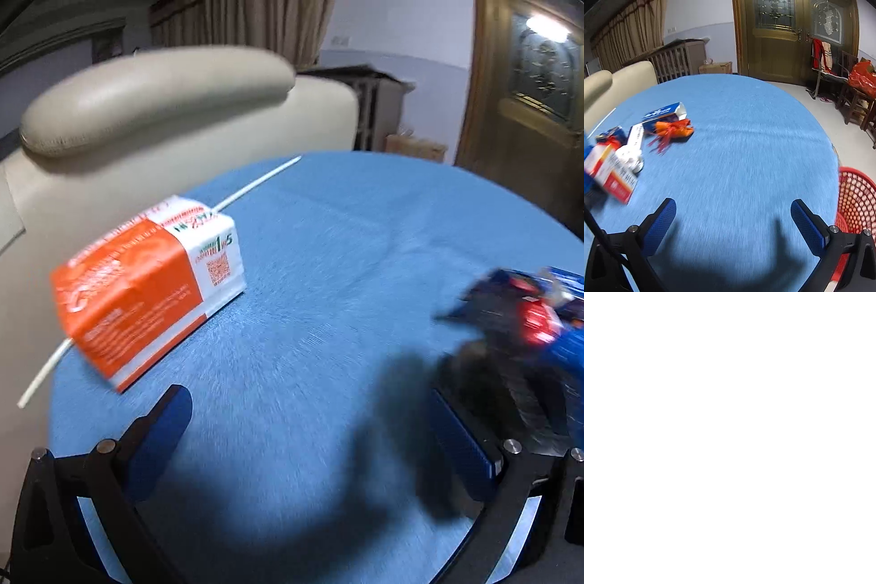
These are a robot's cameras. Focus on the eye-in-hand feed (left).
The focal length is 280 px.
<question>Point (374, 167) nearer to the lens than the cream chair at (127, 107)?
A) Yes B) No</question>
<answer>B</answer>
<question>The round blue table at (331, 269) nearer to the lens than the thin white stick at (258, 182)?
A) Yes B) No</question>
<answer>A</answer>
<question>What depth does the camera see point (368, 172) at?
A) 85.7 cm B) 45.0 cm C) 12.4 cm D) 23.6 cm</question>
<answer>B</answer>
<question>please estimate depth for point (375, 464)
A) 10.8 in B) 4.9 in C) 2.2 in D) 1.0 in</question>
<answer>B</answer>
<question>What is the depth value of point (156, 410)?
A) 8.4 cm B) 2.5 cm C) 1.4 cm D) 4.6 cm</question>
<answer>A</answer>
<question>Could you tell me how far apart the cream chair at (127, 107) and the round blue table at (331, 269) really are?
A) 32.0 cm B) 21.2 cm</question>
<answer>A</answer>
